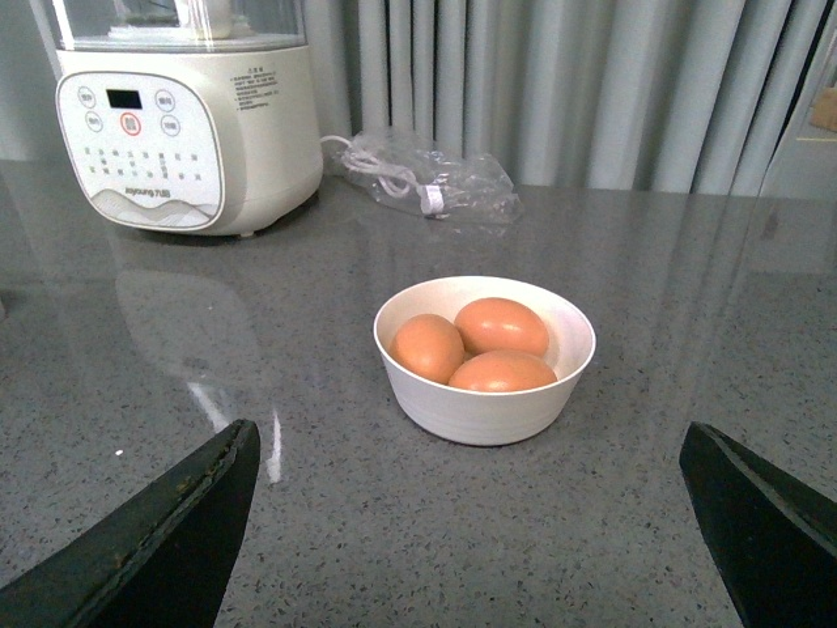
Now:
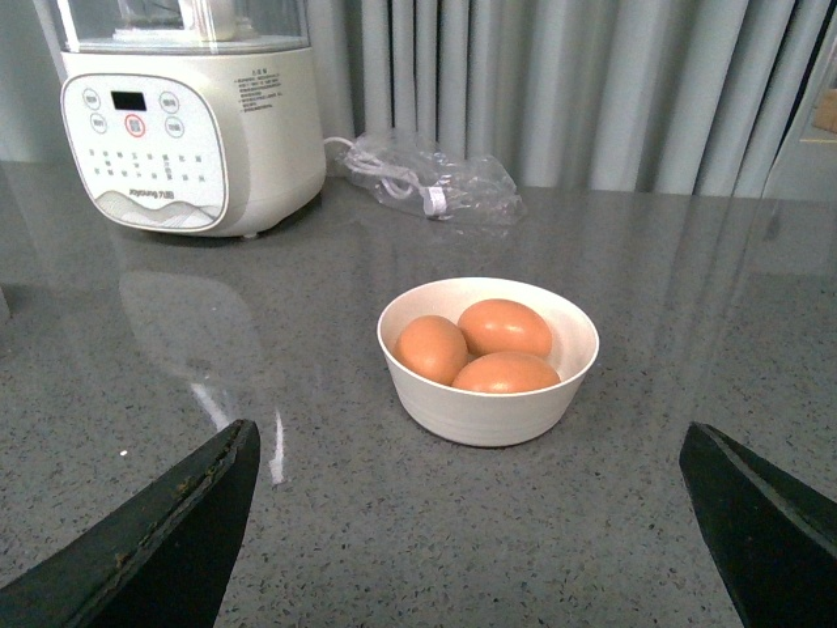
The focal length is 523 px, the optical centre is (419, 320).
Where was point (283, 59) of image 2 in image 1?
[279, 57]
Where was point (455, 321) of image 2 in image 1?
[452, 319]
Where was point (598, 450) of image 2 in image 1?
[594, 449]
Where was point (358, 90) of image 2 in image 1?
[356, 89]
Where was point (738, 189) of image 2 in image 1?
[735, 187]
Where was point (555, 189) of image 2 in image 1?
[552, 187]
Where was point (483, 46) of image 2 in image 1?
[480, 44]
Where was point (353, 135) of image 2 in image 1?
[350, 134]
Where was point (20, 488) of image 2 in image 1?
[14, 488]
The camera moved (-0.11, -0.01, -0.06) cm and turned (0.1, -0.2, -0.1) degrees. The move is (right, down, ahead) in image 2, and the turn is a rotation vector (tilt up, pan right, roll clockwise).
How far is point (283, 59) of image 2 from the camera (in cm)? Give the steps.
Same point in image 1: (279, 57)
Lens distortion: small
Without the rotation = (279, 57) rotated by (-0.1, 0.2, 0.1) degrees = (282, 58)
Shift in x = 282 - 283 = -1 px, too small to triangulate
Depth by eye ~ 45.8 cm
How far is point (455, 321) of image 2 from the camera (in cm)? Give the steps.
Same point in image 1: (452, 319)
Lens distortion: small
Without the rotation = (452, 319) rotated by (-0.1, 0.2, 0.1) degrees = (454, 320)
Shift in x = 454 - 455 = -1 px, too small to triangulate
Depth by eye ~ 32.7 cm
